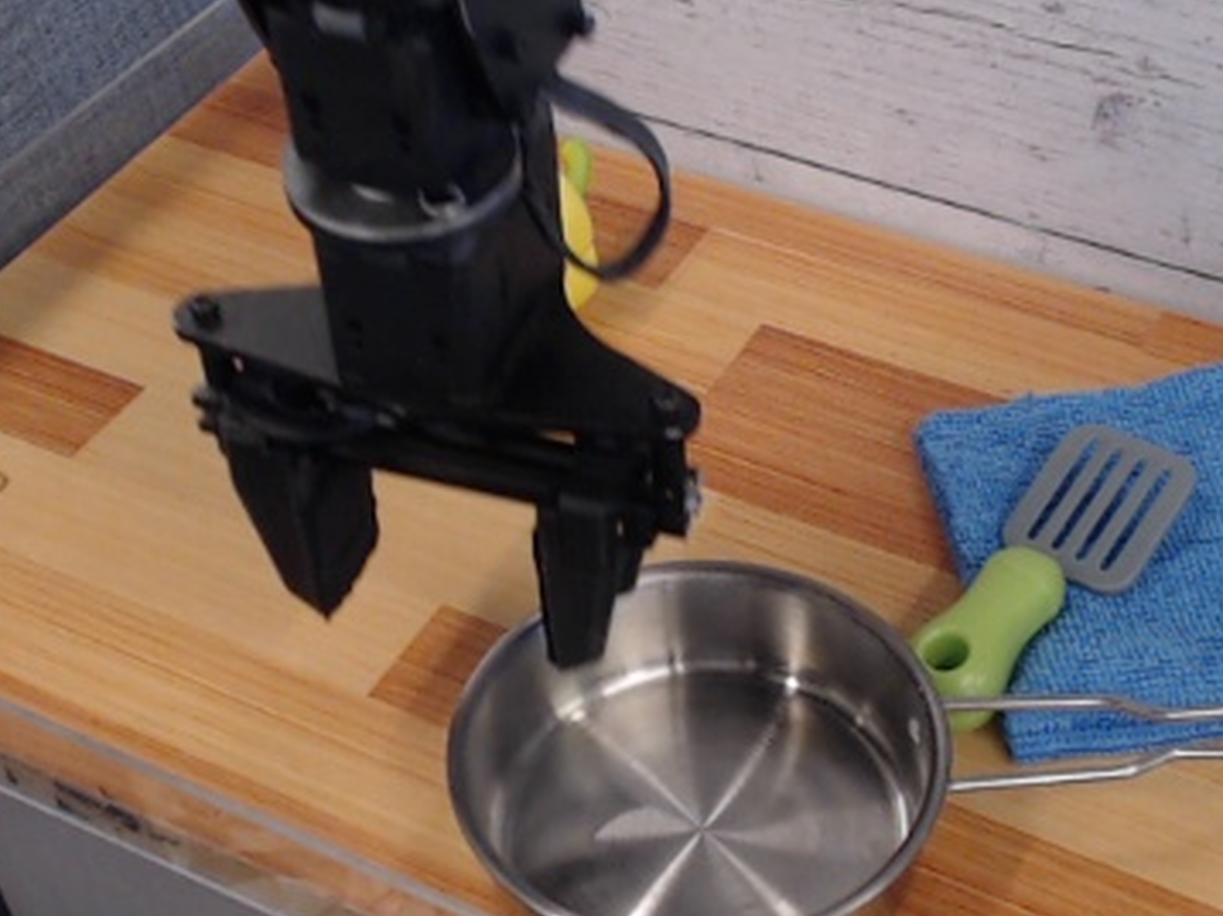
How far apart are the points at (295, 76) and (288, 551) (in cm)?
11.5
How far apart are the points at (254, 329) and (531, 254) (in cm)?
5.4
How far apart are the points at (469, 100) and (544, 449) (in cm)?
7.7
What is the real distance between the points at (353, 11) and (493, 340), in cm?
7.2
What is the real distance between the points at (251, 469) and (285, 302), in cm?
3.3
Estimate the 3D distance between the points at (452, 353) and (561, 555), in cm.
4.6
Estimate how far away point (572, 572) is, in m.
0.391
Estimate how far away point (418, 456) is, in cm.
39.6
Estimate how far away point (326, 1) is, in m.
0.322
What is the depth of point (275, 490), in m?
0.402
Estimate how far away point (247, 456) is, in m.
0.397
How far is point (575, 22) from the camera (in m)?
0.355
